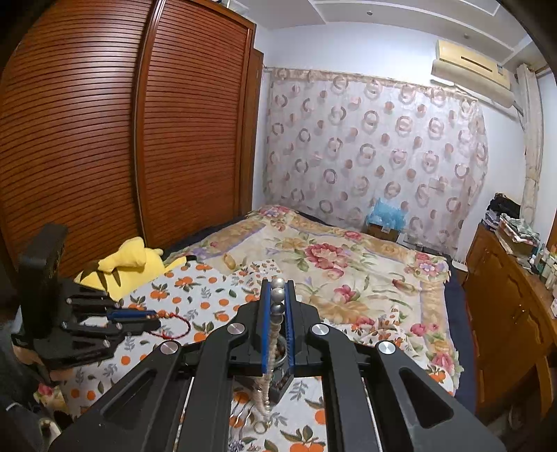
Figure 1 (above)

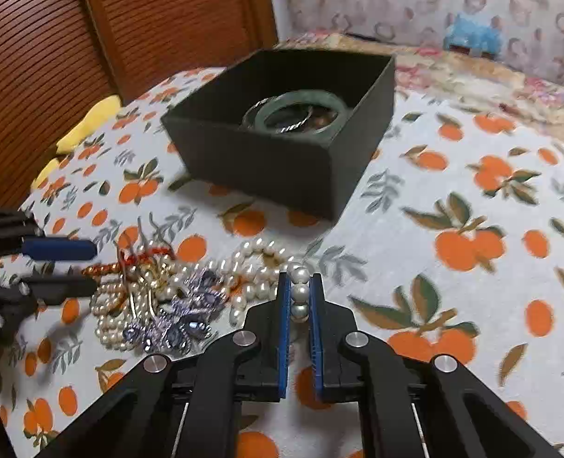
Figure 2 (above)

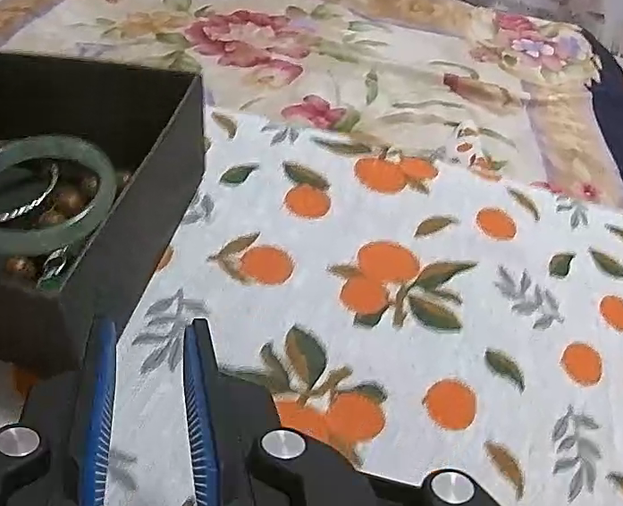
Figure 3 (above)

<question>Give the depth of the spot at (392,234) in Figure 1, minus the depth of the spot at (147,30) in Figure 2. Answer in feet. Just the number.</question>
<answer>3.2</answer>
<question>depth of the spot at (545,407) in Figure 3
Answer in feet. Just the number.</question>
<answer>0.6</answer>
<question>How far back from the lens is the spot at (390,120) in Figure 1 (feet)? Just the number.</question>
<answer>5.1</answer>
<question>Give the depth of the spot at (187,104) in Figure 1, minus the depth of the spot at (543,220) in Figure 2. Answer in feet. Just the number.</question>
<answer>2.4</answer>
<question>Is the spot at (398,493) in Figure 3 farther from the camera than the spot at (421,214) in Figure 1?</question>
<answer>No.</answer>
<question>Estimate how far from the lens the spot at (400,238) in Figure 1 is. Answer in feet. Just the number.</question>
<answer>5.9</answer>
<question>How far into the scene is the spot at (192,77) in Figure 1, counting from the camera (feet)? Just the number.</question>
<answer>2.6</answer>
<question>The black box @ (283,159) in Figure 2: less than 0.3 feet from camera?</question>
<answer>No.</answer>
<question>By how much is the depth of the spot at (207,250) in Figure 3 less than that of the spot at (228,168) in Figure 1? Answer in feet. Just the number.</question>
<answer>3.5</answer>
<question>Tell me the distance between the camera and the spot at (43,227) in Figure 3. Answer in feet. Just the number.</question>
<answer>0.7</answer>
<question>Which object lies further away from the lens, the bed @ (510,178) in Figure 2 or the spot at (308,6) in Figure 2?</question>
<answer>spot at (308,6) in Figure 2</answer>
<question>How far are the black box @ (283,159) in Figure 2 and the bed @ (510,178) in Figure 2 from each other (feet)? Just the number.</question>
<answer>0.5</answer>
